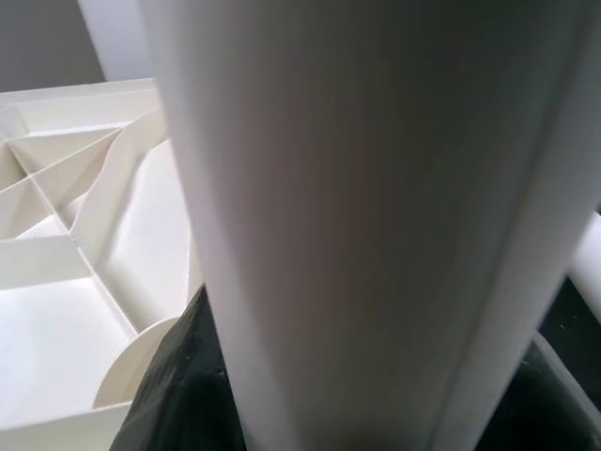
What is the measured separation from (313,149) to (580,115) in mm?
36

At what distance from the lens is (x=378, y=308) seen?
0.054 meters

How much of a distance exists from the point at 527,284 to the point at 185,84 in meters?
0.061

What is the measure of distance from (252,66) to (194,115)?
0.46 inches

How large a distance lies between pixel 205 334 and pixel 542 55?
63 mm

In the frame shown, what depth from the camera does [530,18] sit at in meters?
0.042

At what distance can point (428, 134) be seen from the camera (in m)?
0.044

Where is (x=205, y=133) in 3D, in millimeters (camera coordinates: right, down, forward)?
(-13, -12, 52)

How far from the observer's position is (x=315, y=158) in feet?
0.152

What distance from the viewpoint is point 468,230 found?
0.051 m

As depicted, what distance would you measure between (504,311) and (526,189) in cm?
2.0

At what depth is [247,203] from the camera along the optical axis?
0.171 ft

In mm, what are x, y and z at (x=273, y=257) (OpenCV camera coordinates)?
(-4, 5, 54)

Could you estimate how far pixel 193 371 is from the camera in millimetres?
60

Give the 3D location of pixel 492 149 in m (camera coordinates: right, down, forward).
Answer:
(0.024, -0.009, 0.047)

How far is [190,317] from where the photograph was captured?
0.226ft

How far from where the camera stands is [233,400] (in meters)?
0.063
